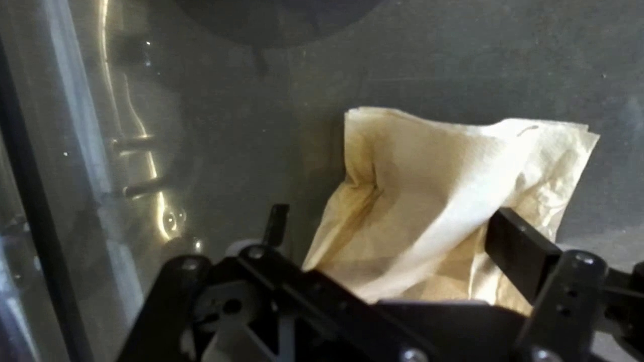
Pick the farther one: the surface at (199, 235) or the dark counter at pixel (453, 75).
the surface at (199, 235)
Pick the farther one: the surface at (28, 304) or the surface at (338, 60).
the surface at (28, 304)
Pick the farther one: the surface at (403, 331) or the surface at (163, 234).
the surface at (163, 234)
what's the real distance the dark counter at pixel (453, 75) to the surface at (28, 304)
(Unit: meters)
0.24 metres
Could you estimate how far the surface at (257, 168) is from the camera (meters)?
0.19 metres
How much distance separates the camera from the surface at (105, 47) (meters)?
0.19 metres
